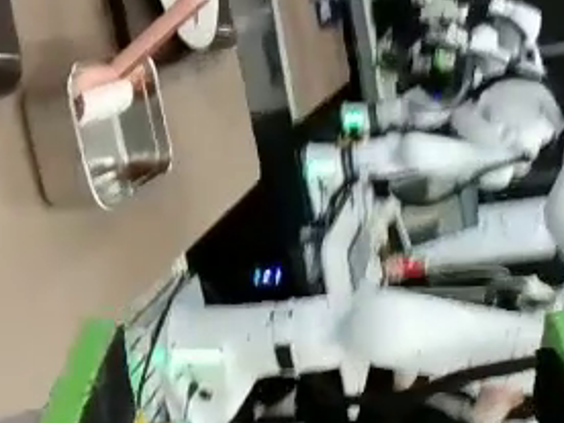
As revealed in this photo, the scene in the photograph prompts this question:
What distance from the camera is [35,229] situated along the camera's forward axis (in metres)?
0.598

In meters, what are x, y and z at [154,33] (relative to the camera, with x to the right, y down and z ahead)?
(-0.110, -0.149, 0.612)

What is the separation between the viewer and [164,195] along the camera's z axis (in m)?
0.861

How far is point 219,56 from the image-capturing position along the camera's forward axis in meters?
1.123

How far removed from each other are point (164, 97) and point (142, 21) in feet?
0.323

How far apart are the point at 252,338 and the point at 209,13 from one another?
0.481 meters

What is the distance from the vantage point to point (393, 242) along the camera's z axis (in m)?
3.175

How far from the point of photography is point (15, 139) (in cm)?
58.2

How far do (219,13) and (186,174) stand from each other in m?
0.346

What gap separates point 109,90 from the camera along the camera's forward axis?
2.137ft

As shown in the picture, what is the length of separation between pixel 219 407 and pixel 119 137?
557 millimetres

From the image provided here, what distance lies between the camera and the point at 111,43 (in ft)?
2.517

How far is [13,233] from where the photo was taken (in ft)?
1.853

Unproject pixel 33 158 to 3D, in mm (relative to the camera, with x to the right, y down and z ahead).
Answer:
(-210, -41, 603)

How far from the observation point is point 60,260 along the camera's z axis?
62.7 cm

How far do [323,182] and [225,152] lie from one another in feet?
3.667

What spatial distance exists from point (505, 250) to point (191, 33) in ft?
11.485

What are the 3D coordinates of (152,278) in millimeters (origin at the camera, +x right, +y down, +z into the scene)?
(-141, 74, 799)
